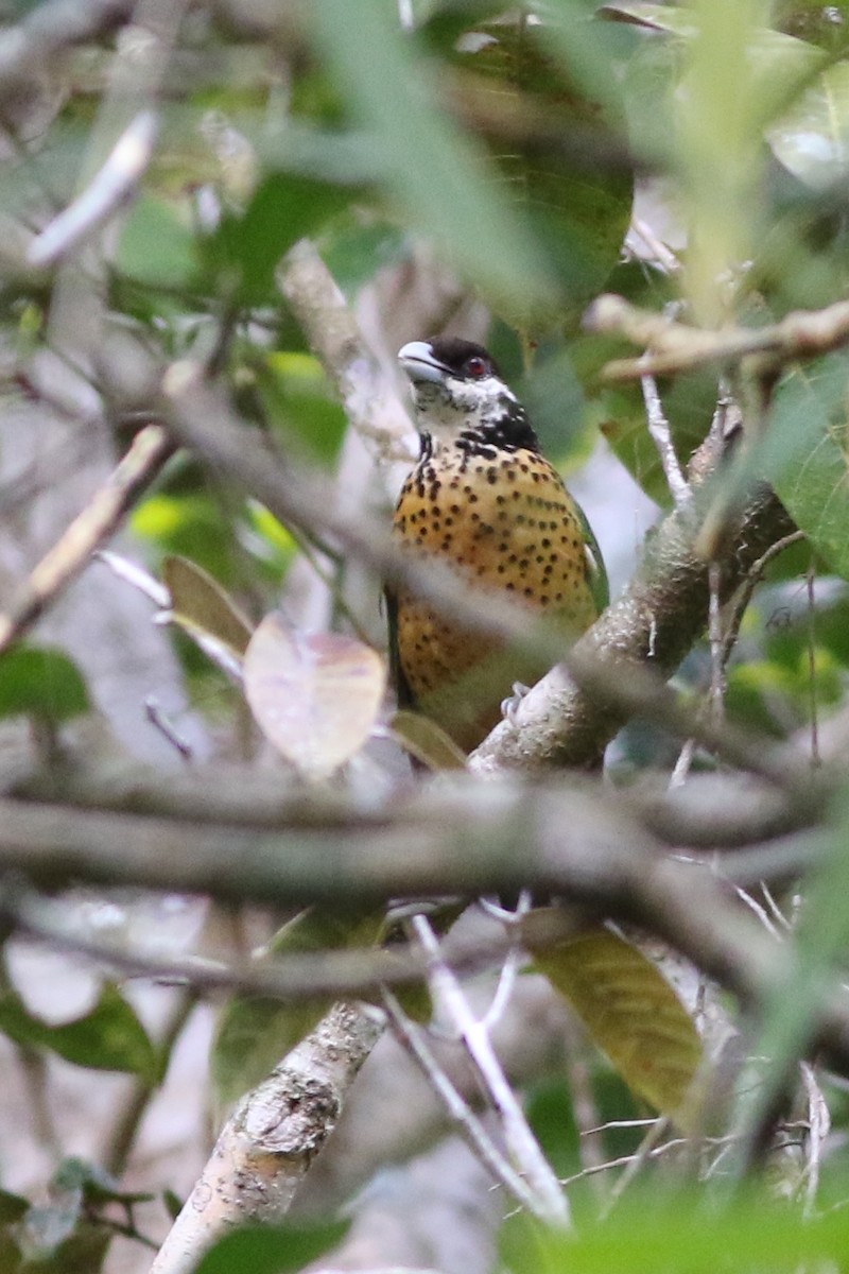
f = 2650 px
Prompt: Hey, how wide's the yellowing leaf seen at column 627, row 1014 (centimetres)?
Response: 3.4 cm

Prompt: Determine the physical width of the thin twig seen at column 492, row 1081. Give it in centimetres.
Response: 0.8 cm

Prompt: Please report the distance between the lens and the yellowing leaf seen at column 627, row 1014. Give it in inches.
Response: 38.9 in

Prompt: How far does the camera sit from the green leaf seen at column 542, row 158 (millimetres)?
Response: 1129 mm

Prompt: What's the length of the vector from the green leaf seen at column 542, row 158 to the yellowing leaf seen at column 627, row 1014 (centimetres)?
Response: 37.3 cm

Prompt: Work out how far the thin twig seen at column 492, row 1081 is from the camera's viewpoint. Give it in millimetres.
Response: 960 mm

